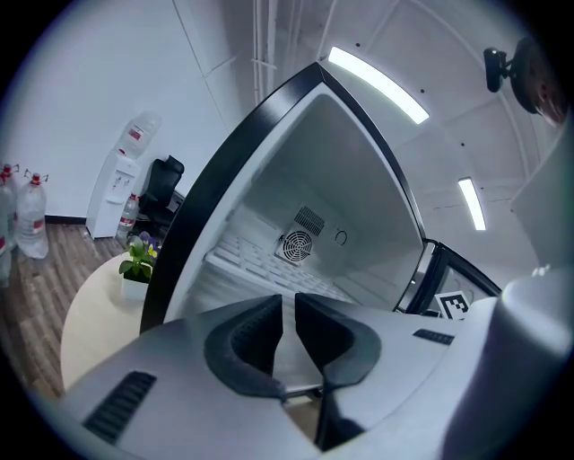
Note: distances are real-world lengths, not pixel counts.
The distance separating the point at column 329, row 139 and the point at column 266, row 114 is roughly 10 cm.
As the crow flies, the point at column 166, row 166 to the point at column 310, row 243 is 216 cm.
From the camera, the point at column 378, row 182 is more distant than the point at column 266, row 114 by 9 cm.
Of the pair the point at column 310, row 243 and the point at column 329, row 139, the one farther out is the point at column 310, row 243.
Taking depth into account, the point at column 333, row 271 and the point at column 378, row 182 are 31 cm apart.
Measured from the camera, the point at column 166, row 166 sits behind the point at column 365, row 165 by 121 cm.
